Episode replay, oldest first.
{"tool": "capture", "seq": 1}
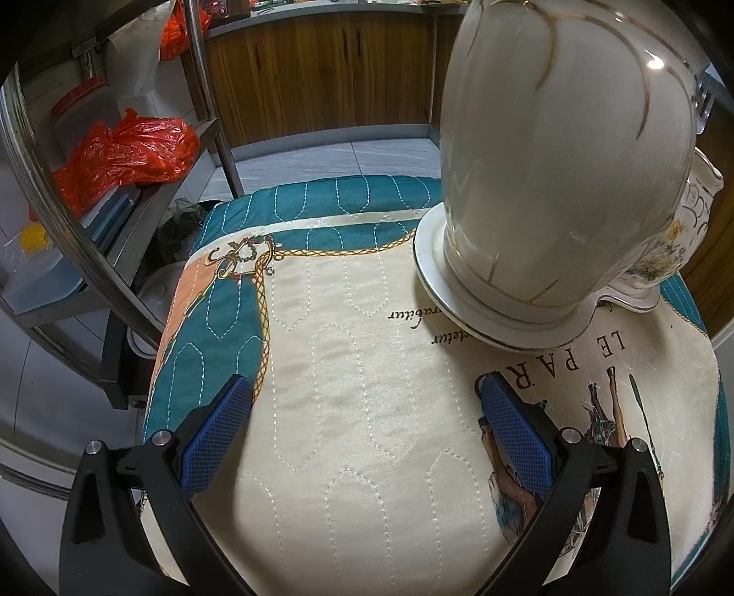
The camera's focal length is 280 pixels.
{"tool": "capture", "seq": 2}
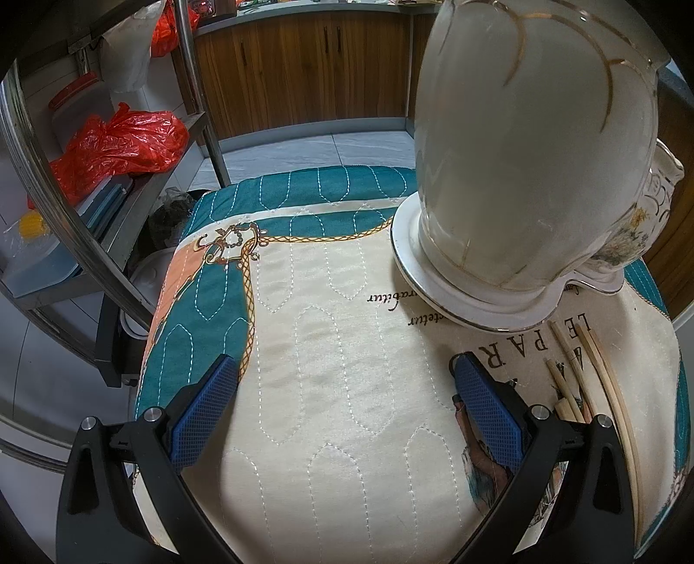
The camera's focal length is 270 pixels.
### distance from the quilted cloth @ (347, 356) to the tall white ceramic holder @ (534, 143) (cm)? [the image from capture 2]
Around 10.6 centimeters.

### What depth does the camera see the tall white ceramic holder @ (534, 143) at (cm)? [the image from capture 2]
Around 4.5 centimeters.

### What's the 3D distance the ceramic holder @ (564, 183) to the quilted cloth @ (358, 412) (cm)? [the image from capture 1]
About 10.5 centimeters, straight-line.

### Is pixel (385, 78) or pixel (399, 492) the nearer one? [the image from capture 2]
That's pixel (399, 492).

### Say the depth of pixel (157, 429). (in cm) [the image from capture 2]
About 5.7 centimeters from the camera.

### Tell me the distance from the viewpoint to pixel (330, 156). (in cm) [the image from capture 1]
It's roughly 126.0 centimeters from the lens.

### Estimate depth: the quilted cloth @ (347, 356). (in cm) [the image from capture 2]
Maybe 11.6 centimeters.

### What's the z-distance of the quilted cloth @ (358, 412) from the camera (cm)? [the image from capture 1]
I'd estimate 10.7 centimeters.

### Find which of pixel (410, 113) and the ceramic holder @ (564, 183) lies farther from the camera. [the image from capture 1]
Pixel (410, 113) is the farther one.

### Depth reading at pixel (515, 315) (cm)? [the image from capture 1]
Maybe 10.3 centimeters.

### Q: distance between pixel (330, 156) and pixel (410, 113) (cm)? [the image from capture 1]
About 49.9 centimeters.

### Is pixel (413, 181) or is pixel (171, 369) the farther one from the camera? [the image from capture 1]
Pixel (413, 181) is the farther one.

